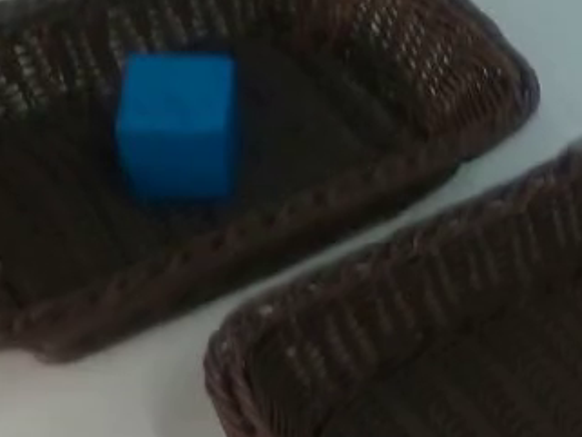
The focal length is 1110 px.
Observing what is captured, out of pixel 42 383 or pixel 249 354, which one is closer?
pixel 249 354

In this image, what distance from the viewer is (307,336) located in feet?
1.502

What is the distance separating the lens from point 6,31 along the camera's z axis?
21.49 inches

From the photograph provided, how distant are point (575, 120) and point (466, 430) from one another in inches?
8.32

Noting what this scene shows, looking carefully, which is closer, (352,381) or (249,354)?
(249,354)

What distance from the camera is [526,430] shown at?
464 millimetres

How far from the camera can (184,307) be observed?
0.503m

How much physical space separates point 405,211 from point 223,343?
14.5 cm

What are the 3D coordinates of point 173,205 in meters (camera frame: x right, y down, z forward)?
(-0.057, -0.006, 0.537)

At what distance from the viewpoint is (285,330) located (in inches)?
17.66

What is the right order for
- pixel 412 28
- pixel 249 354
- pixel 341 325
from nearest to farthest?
1. pixel 249 354
2. pixel 341 325
3. pixel 412 28

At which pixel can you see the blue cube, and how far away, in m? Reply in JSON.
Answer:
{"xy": [176, 126], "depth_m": 0.497}

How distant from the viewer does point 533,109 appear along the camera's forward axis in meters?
0.509

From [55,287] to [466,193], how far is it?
0.209 m

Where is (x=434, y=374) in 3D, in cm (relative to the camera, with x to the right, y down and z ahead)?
(6.2, 6.8, 48.1)

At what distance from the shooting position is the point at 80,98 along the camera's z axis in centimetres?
57.9

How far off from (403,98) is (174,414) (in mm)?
207

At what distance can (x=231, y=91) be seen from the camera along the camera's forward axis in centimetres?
51.1
